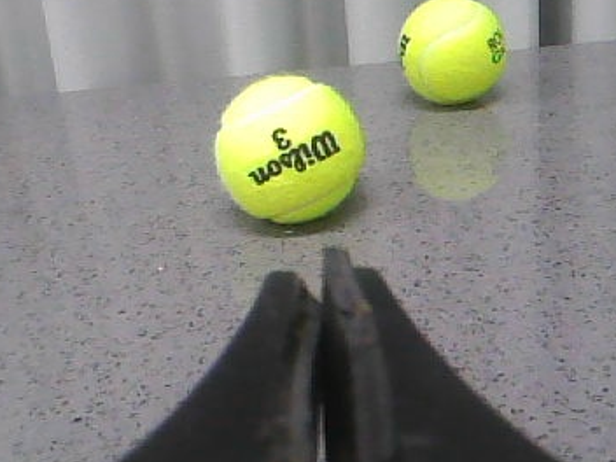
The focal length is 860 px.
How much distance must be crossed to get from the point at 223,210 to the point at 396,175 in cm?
9.1

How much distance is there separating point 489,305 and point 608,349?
4.6 centimetres

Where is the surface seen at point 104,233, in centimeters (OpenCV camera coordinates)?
(-9.7, 0.1, 41.3)

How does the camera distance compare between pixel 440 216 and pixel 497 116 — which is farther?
pixel 497 116

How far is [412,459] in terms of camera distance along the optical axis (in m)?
0.074

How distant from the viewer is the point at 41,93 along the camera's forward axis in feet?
2.205

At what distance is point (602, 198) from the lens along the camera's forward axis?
15.44 inches

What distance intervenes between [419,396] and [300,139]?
0.934 feet

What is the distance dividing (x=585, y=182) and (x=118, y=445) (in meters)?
0.250

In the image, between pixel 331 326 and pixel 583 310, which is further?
pixel 583 310

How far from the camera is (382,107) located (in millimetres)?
550

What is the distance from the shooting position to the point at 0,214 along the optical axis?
44.9cm

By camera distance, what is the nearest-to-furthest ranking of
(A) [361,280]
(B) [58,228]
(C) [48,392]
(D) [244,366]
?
(D) [244,366]
(A) [361,280]
(C) [48,392]
(B) [58,228]

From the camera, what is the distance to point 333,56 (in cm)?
66.9

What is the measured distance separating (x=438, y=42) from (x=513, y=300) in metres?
0.231

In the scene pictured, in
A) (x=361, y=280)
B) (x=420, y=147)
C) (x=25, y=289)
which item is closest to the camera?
(x=361, y=280)

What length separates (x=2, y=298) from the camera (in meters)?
0.365

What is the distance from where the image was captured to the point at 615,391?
0.268 m

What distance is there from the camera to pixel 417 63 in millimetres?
516

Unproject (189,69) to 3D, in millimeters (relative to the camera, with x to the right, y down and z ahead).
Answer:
(-94, -128, 670)

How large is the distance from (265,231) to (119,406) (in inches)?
5.07

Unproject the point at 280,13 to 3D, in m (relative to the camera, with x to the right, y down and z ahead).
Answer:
(-0.021, -0.168, 0.651)

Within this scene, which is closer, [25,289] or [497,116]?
[25,289]
